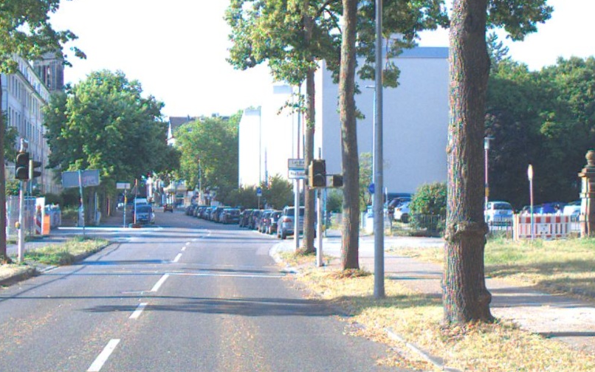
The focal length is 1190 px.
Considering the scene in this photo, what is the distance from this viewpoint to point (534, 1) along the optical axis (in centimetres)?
2607

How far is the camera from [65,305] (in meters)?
20.0

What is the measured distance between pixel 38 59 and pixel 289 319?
47.0 feet

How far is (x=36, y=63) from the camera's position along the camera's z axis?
30.6m

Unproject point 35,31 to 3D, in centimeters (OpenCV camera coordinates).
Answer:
(-616, -346, 2782)

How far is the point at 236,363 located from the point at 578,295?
9.96 m

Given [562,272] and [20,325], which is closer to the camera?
[20,325]

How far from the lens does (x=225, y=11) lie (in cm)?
3812

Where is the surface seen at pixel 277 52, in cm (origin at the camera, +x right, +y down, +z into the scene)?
(-66, -419, 3940)

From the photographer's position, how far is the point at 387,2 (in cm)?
2354

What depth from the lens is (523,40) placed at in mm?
27366

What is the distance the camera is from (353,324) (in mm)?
17025

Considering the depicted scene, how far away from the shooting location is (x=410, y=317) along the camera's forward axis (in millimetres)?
16333

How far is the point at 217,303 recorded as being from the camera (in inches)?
795

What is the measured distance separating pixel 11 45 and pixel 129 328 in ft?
48.6

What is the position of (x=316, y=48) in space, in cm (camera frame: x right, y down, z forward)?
(59, -418, 3819)

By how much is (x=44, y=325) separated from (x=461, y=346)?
6199 mm

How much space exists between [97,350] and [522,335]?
193 inches

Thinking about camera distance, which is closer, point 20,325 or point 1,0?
point 20,325

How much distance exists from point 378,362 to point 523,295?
9.06 meters
